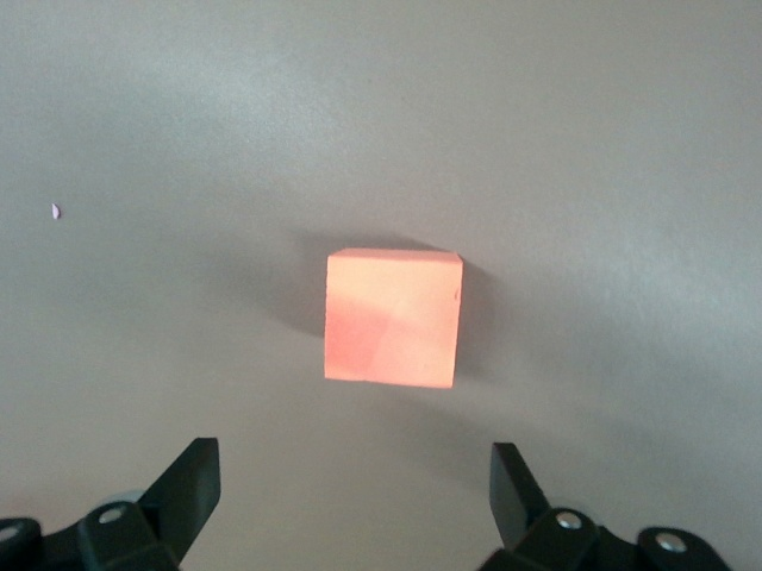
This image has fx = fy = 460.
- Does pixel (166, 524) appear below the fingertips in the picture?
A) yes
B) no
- A
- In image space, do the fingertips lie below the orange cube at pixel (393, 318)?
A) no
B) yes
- B
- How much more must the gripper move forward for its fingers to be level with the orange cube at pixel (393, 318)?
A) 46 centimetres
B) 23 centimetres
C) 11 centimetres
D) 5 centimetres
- D
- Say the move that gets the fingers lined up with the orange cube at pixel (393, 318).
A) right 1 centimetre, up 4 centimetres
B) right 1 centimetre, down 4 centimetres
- A
